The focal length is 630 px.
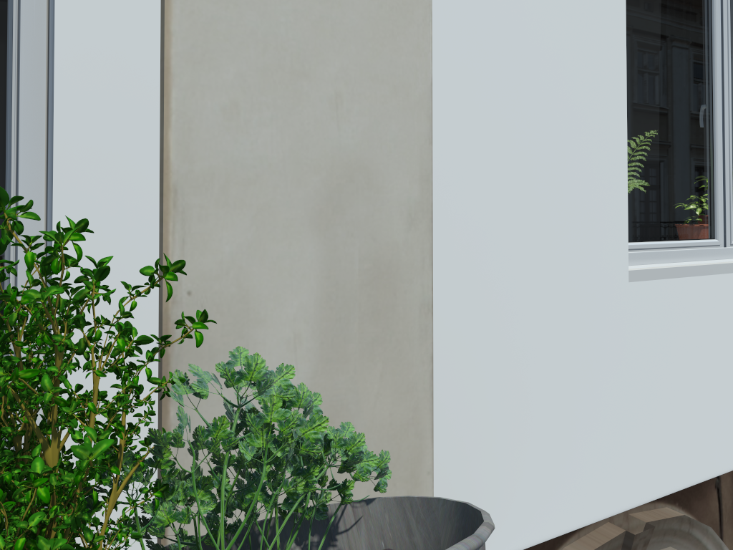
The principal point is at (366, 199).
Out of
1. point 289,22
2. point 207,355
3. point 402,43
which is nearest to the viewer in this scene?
point 207,355

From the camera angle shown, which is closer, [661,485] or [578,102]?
[578,102]

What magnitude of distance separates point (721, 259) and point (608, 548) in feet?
4.09

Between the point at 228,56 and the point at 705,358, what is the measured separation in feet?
6.53

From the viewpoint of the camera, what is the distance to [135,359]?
4.14 ft

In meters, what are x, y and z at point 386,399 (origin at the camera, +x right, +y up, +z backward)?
(0.05, -0.46, -1.46)

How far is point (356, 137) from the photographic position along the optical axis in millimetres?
1430

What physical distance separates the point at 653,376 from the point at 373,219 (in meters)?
1.28

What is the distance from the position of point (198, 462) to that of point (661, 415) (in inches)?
63.6

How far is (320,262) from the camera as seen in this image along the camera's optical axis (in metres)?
1.38

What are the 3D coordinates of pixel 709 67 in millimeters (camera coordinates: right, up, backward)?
(1386, 534, -2550)

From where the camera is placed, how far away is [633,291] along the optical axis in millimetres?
2065

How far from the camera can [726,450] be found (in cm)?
232

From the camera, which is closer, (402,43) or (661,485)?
(402,43)

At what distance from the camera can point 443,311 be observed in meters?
1.66

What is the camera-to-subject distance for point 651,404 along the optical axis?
2.10 m

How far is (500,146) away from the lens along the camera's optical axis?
5.82ft

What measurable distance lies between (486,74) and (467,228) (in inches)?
17.0

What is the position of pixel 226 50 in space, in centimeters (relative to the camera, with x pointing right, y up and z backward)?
(-28, 30, -128)

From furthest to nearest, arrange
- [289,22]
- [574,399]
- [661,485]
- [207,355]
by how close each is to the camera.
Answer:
[661,485]
[574,399]
[289,22]
[207,355]

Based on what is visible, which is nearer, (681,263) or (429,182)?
(429,182)

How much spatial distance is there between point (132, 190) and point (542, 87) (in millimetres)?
1201

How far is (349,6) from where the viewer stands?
1426 millimetres
